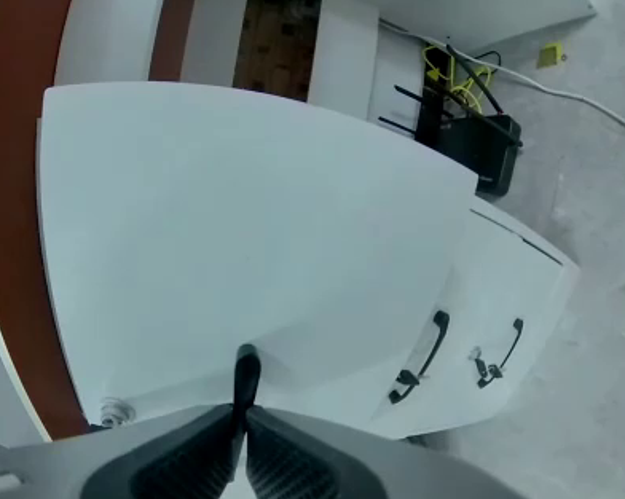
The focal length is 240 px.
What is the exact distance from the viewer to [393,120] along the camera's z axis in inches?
27.54

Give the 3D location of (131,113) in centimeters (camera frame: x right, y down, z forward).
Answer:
(-5.9, -5.1, 6.5)

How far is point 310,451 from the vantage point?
0.194 feet

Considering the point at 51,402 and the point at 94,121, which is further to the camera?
the point at 51,402

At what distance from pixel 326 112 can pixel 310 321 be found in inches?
3.04

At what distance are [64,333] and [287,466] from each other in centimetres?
11.5

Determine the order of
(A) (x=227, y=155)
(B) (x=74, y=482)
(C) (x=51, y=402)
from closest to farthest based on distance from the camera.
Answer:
1. (B) (x=74, y=482)
2. (A) (x=227, y=155)
3. (C) (x=51, y=402)

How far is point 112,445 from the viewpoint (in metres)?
0.039

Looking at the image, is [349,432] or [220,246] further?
[220,246]

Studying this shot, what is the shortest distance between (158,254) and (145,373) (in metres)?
0.062

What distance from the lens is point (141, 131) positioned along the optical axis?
69 mm

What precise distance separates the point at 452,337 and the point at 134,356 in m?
0.291

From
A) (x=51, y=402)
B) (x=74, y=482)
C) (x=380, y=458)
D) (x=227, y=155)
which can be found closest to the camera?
(x=74, y=482)

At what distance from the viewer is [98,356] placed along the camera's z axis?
7.7 centimetres

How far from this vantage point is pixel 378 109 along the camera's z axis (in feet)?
2.199

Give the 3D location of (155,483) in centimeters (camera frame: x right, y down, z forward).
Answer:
(-3.9, 6.6, 3.8)

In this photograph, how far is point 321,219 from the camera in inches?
3.46

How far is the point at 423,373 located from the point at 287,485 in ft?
0.747

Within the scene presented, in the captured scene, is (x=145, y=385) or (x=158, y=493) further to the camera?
(x=145, y=385)

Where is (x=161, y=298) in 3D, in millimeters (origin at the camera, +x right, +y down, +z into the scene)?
(-61, 20, 85)

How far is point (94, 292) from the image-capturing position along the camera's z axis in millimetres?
73

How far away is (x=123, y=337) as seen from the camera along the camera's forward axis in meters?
0.081

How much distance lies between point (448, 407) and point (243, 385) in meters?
0.388
